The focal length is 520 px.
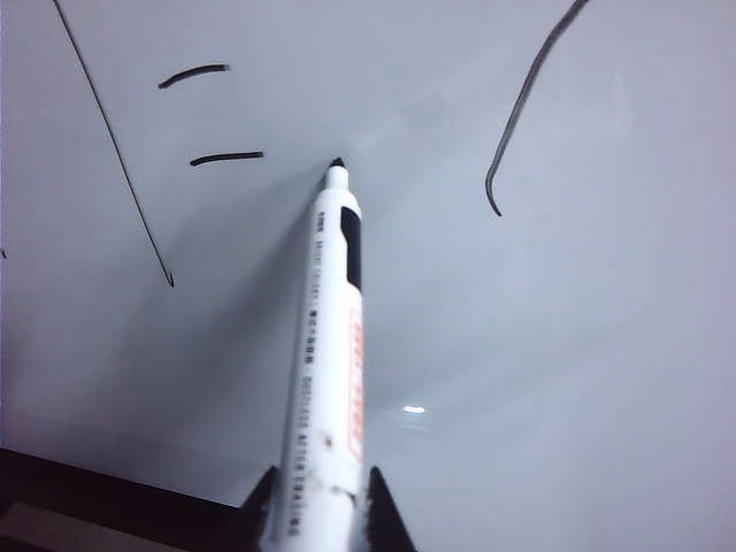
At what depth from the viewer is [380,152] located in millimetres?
163

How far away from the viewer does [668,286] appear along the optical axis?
16.8 centimetres

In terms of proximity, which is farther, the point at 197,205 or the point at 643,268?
the point at 197,205

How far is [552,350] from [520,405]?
0.04 meters

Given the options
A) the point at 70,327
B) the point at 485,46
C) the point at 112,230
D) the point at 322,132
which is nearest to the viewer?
the point at 485,46

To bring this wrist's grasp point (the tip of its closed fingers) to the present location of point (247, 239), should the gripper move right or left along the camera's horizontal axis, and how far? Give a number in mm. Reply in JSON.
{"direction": "left", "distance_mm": 41}

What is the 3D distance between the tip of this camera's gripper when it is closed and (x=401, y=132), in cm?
10.2

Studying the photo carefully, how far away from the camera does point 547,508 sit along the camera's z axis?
0.28 meters

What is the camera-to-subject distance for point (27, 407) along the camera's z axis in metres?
0.38

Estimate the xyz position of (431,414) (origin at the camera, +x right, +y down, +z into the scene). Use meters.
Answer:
(0.028, 0.067, 0.252)

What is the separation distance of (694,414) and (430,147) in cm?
14.9

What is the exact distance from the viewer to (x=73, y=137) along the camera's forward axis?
0.632 feet

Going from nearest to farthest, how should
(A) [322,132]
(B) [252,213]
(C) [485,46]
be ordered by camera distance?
(C) [485,46] → (A) [322,132] → (B) [252,213]

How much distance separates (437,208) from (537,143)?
0.04 meters

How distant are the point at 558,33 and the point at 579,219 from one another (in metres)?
0.06

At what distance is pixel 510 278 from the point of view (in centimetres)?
18.3

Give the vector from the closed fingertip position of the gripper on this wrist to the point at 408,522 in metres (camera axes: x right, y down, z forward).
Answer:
(0.031, 0.123, 0.242)

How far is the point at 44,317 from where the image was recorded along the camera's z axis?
28.5 centimetres

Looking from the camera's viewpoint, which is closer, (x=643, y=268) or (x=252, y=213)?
(x=643, y=268)

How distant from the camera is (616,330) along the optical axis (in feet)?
0.61

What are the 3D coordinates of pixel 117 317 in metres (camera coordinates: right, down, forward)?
(-0.130, 0.022, 0.266)

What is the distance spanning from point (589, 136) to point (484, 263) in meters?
0.06

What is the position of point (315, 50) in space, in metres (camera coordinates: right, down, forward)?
(-0.017, -0.063, 0.147)

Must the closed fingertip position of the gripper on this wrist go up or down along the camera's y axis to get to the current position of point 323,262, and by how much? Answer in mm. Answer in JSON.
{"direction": "up", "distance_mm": 40}

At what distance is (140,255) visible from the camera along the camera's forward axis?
0.23 m

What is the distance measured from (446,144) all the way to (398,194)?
0.98 inches

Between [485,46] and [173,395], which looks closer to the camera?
[485,46]
